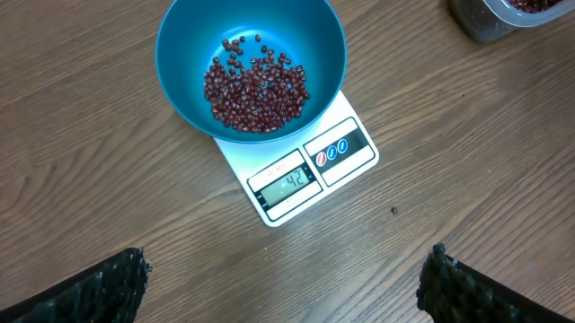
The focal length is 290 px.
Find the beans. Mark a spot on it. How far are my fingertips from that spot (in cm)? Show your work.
Where the fingertips would meet: at (286, 265), depth ≈ 9.5 cm
Beans: at (256, 85), depth ≈ 31.1 cm
Ahead = object depth - fingertip depth = 31.1 - 9.5 = 21.6 cm
Right of the fingertips ≈ -3.4 cm
Down from the fingertips ≈ -11.5 cm
Distance = √(ahead² + right² + down²) = √(21.6² + (-3.4)² + (-11.5)²) = 24.7 cm
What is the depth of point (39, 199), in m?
0.323
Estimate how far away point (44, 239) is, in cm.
31.7
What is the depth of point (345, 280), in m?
0.328
